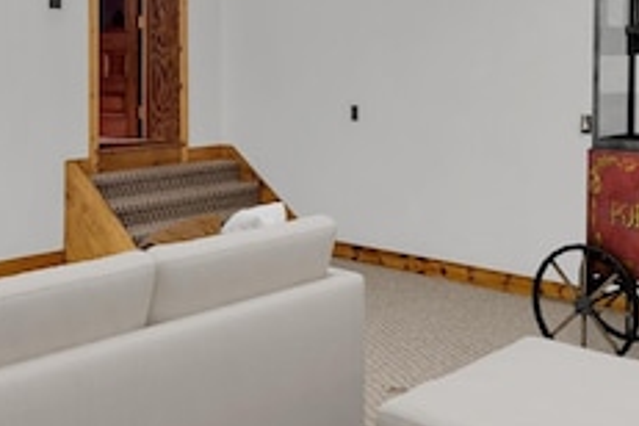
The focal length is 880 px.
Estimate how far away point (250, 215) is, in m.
3.215
